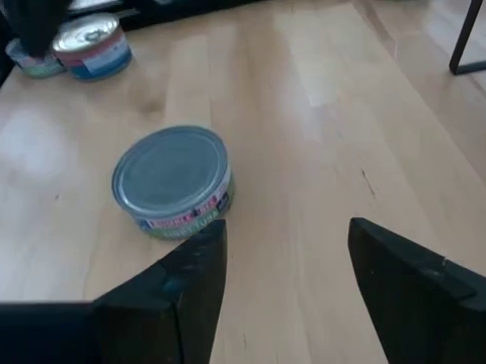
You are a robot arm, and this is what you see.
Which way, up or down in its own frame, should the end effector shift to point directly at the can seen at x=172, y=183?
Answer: Move down.
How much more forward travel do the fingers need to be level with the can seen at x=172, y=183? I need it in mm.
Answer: Around 119 mm to go.
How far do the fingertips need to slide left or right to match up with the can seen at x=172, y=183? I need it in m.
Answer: 0.067 m left, more or less.
